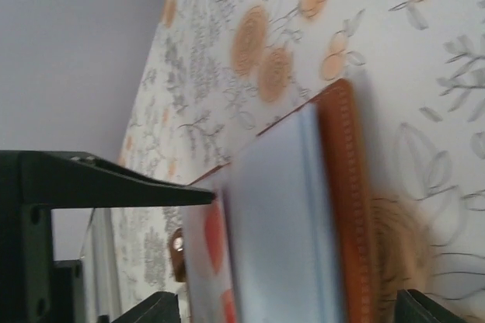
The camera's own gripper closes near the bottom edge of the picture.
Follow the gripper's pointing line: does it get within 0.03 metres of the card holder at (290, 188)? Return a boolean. true
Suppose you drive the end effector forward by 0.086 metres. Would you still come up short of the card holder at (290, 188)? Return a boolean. false
